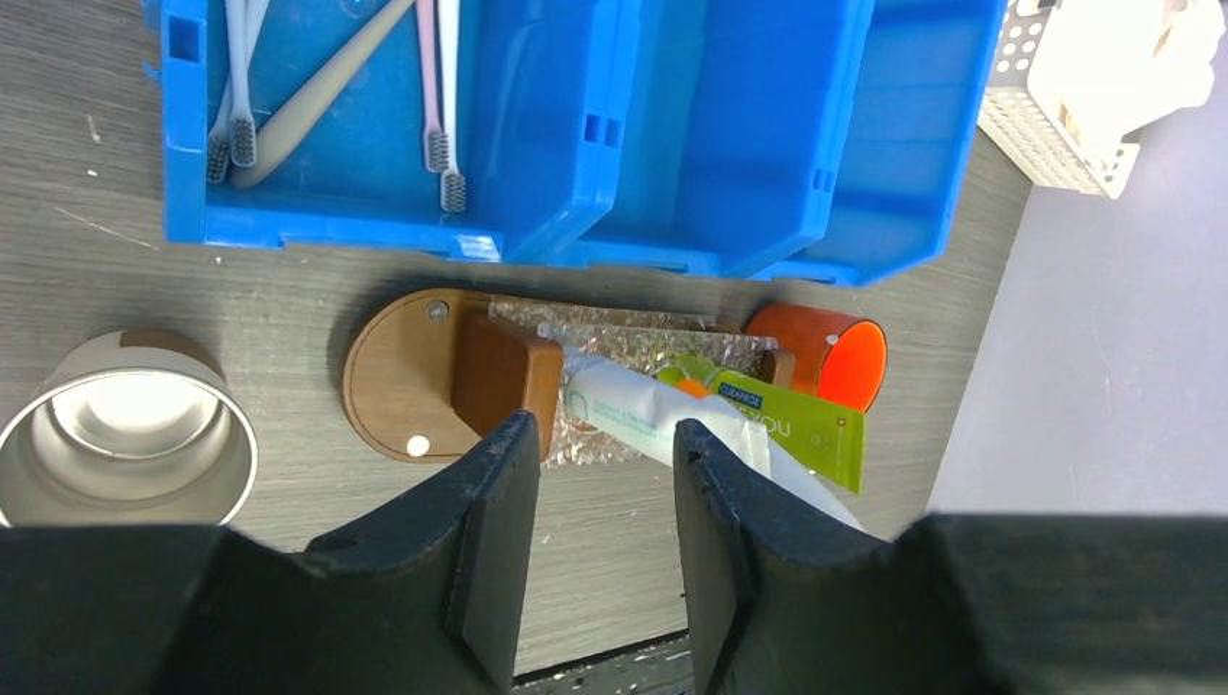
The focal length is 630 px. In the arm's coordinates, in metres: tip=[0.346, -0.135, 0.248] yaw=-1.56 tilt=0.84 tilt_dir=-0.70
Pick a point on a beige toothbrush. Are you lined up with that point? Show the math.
Beige toothbrush: at (300, 112)
Going straight down, the gripper lands at: (350, 291)
Offset right in the image ≈ -0.018 m
Offset up in the image ≈ 0.087 m
Image right, in the arm's axes = (cos(yaw), sin(yaw)) = (cos(-1.56), sin(-1.56)) = (0.011, -1.000)
Image up, in the arm's axes = (-sin(yaw), cos(yaw)) = (1.000, 0.011)
Move = offset right × image right + offset up × image up = -0.018 × (0.011, -1.000) + 0.087 × (1.000, 0.011) = (0.087, 0.019) m
Target = tip + move = (0.346, -0.135) + (0.087, 0.019) = (0.433, -0.116) m
Distance to move = √(0.087² + 0.019²) = 0.089 m
Lined up (within 0.02 m)? 0.089 ≥ 0.02, so no
